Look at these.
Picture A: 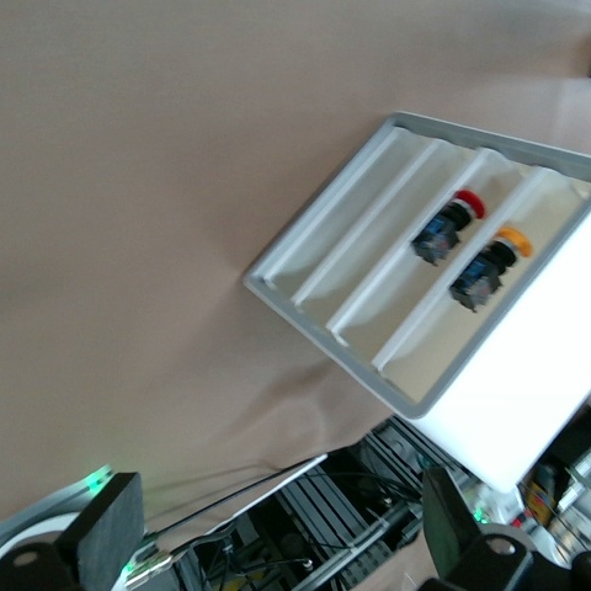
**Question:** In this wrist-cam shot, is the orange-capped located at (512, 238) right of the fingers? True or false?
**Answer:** true

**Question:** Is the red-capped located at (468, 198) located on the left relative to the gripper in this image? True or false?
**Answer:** false

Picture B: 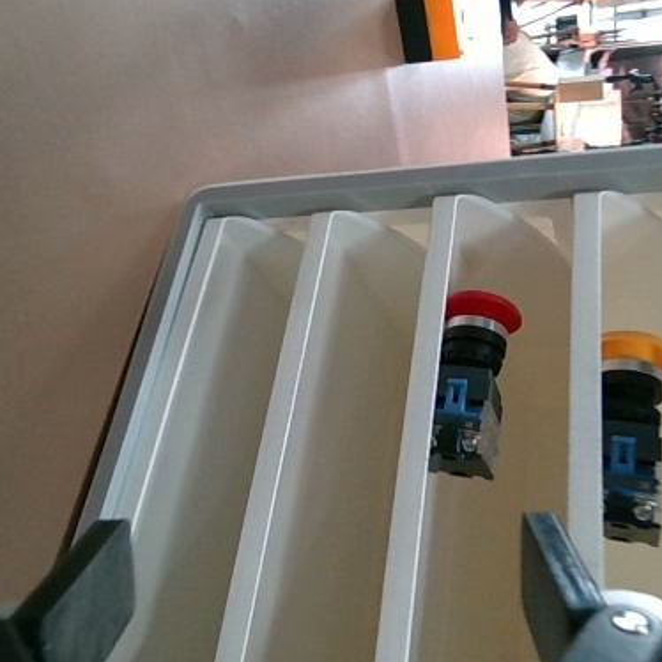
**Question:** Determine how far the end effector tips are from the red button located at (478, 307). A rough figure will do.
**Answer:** approximately 162 millimetres

